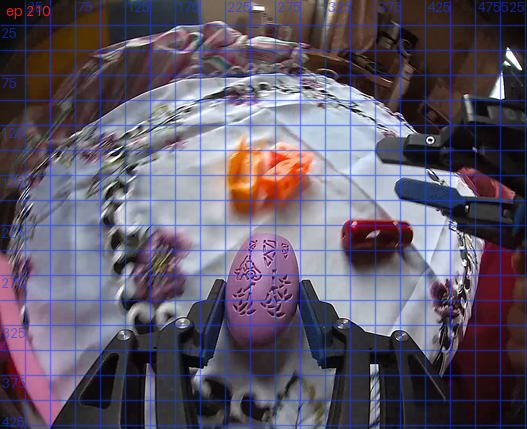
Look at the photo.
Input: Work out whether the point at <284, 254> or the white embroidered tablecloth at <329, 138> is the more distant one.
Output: The white embroidered tablecloth at <329, 138>
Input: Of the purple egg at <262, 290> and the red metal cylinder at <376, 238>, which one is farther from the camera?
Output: The red metal cylinder
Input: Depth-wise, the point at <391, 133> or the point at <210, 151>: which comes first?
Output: The point at <210, 151>
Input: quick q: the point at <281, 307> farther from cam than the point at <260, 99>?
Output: No
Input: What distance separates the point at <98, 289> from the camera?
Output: ~11.5 cm
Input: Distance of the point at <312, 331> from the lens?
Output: ~7.7 cm
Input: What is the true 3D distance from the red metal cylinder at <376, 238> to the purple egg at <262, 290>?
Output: ~10.7 cm
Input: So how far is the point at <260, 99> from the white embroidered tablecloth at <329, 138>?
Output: ~13.8 cm
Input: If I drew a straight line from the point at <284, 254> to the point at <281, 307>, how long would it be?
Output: ~3.3 cm
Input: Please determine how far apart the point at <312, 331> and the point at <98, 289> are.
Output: ~15.4 cm
